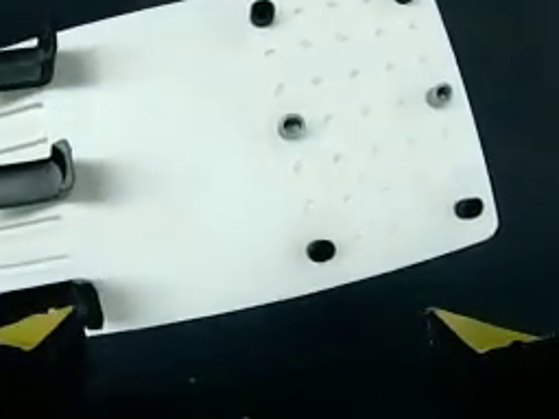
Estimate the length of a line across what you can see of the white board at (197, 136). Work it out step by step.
Real span ≈ 15.7 cm
Opposite edges: (168, 5), (235, 307)
Apparent span = √((235 − 168)² + (307 − 5)²) = 309 px
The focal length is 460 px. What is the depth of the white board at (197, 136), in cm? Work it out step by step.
Distance = focal length × real span / apparent span = 460 × 15.7 / 309 = 23.4 cm
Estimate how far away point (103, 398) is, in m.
0.208
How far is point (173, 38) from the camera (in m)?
0.228
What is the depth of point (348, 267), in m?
0.216
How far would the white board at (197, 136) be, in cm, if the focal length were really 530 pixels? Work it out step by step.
Distance = focal length × real span / apparent span = 530 × 15.7 / 309 = 26.9 cm
